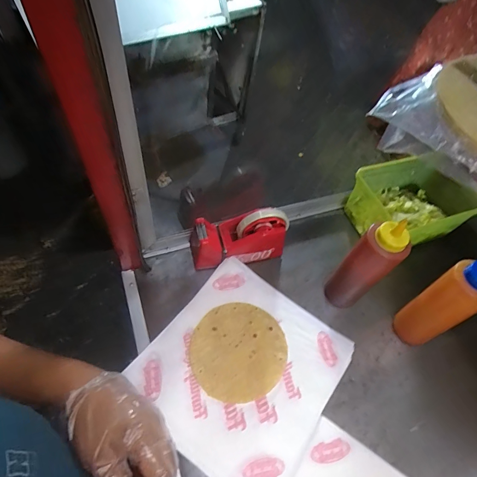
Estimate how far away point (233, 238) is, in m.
0.53
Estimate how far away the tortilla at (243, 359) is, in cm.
50.9
